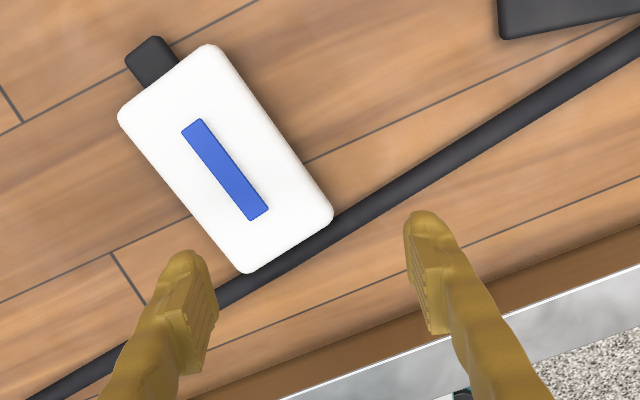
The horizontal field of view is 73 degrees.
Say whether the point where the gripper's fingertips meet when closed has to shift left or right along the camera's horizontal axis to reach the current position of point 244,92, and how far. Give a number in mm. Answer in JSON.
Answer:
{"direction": "left", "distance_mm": 35}

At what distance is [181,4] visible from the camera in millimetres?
230

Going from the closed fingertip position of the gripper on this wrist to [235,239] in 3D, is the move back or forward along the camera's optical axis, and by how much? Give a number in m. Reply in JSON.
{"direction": "forward", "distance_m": 0.077}

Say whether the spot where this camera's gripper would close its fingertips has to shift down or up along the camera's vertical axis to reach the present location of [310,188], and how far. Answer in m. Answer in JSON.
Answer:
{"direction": "up", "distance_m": 0.034}

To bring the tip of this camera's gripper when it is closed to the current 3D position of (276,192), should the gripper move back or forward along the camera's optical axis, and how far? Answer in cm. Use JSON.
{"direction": "forward", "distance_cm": 6.7}

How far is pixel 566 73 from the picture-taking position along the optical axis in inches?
9.10

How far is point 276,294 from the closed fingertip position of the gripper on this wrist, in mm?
115

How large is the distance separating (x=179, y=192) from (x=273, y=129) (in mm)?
64

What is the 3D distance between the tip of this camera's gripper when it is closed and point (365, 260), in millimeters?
105

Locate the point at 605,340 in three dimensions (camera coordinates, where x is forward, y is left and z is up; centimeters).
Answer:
(119.5, -78.8, -38.8)

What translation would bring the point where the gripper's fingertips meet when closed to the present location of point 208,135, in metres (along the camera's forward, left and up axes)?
(0.055, 0.055, 0.062)

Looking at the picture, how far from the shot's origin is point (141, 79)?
0.230 meters

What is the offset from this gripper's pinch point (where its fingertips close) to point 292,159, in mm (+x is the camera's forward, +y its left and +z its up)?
(65, 11, 50)

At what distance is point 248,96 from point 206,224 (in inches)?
3.02

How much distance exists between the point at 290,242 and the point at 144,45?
5.17 inches

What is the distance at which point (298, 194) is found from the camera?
24.2 centimetres

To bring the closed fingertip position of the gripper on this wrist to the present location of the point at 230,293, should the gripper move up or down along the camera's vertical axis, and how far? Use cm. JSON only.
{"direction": "down", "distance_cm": 3.1}

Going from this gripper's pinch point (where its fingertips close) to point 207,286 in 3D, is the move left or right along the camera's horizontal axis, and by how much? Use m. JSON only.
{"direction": "left", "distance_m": 0.039}

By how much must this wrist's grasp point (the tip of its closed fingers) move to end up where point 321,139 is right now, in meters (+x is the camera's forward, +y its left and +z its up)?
(0.076, -0.005, 0.063)

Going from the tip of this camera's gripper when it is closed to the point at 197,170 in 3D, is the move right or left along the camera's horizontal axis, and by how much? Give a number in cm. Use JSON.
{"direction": "left", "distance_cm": 6.3}
